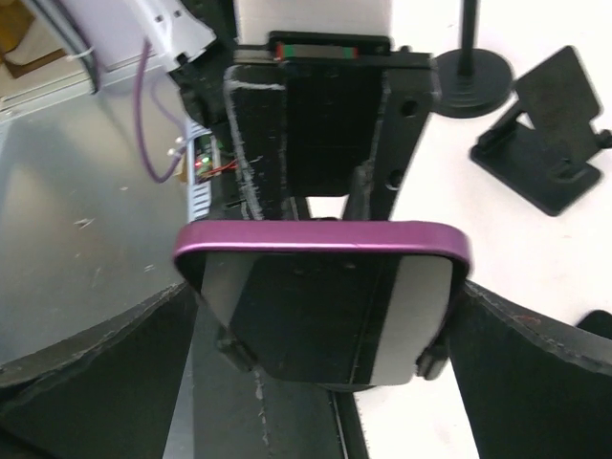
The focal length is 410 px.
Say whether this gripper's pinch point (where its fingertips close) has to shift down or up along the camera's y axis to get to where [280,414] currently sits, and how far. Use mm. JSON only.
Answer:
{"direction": "down", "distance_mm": 138}

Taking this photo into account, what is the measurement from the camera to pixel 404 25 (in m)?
0.60

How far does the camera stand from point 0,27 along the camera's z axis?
232.1 centimetres

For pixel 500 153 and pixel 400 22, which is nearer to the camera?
pixel 500 153

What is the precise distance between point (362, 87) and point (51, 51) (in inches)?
106.26

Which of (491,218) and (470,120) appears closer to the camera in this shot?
(491,218)

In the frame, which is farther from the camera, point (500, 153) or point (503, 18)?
point (503, 18)

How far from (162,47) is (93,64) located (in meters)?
0.38

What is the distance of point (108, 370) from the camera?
81 millimetres

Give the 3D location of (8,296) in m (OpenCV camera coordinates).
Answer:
(-0.355, 0.080, 0.499)

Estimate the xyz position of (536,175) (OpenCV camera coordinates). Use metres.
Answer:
(0.231, -0.054, 0.403)

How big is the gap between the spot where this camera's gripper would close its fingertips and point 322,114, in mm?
69

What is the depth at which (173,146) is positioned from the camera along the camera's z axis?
576 mm

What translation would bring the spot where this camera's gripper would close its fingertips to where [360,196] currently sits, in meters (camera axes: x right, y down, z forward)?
(0.020, -0.034, 0.033)

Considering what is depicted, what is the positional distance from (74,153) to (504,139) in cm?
58.9

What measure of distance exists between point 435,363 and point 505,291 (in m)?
0.24

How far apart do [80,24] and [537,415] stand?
78.0 centimetres

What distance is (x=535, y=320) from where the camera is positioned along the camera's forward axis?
0.332 feet

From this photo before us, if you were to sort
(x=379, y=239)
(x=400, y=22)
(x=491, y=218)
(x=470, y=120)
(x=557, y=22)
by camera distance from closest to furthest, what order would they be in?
(x=379, y=239)
(x=491, y=218)
(x=470, y=120)
(x=557, y=22)
(x=400, y=22)

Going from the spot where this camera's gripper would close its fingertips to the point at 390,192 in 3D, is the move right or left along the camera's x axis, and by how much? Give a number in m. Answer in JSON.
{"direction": "right", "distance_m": 0.033}

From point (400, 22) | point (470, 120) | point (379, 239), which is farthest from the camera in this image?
point (400, 22)

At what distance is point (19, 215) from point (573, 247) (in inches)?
26.48

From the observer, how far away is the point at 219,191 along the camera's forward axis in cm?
50.4

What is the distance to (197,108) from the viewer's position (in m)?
0.46

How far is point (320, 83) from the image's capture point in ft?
0.52

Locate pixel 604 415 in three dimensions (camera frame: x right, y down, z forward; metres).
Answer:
(0.051, 0.032, 0.068)

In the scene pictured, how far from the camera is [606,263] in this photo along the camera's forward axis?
1.142 ft
